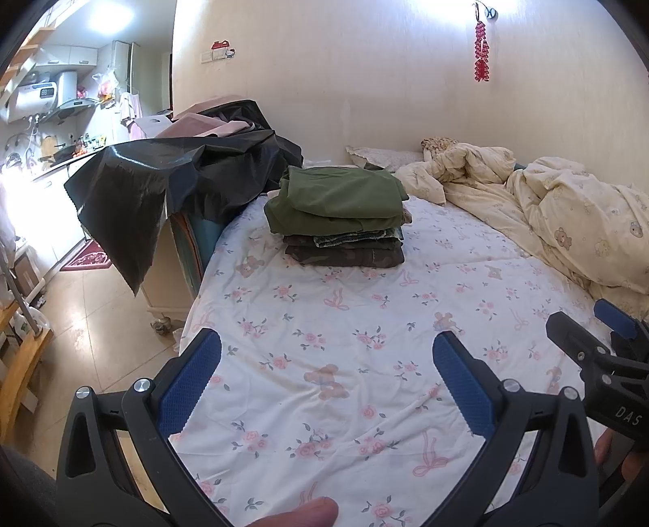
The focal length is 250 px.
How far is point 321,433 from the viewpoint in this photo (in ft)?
0.824

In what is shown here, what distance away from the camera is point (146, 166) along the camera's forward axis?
14.99 inches

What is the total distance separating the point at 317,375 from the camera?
31.3cm

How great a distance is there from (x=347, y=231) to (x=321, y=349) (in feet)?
0.785

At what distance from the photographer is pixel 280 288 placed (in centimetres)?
46.2

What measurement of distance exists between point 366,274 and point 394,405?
0.939ft

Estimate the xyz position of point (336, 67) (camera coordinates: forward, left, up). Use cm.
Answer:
(119.1, -6.1, 118.9)

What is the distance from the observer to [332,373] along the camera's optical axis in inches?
12.54

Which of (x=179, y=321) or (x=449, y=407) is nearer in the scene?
(x=449, y=407)

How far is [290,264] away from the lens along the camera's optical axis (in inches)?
20.72

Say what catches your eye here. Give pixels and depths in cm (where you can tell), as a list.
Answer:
- cream duvet (568,219)
- floral bed sheet (365,324): 39.8 cm
- tiled floor (81,316)
- black plastic sheet (170,183): 36.0 cm

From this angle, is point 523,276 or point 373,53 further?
point 373,53

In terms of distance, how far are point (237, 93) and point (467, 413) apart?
1.656m

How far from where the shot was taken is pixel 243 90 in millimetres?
1188

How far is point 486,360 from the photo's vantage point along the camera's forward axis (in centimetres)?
32.0

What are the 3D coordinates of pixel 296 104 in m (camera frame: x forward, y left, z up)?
(1.295, 0.177, 0.949)

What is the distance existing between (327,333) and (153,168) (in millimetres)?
443
